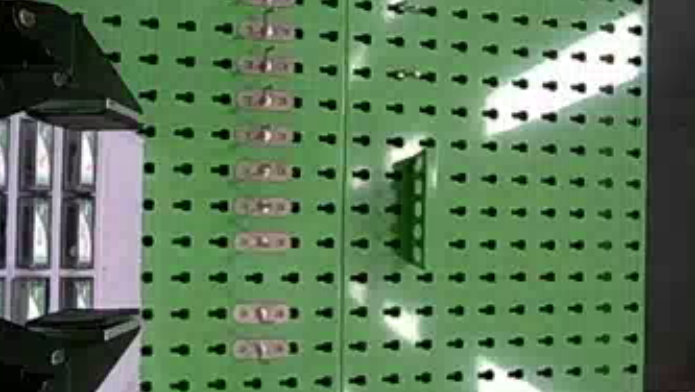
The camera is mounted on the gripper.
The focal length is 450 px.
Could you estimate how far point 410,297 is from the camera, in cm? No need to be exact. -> Roughly 71 cm.
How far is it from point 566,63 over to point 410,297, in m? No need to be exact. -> About 0.48 m, straight-line.
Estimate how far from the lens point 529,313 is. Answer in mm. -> 740 mm, roughly.
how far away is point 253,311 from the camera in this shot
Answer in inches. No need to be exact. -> 26 in, roughly.
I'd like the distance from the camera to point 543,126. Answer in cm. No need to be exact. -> Maybe 77 cm.
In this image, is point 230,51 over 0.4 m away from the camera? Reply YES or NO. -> YES
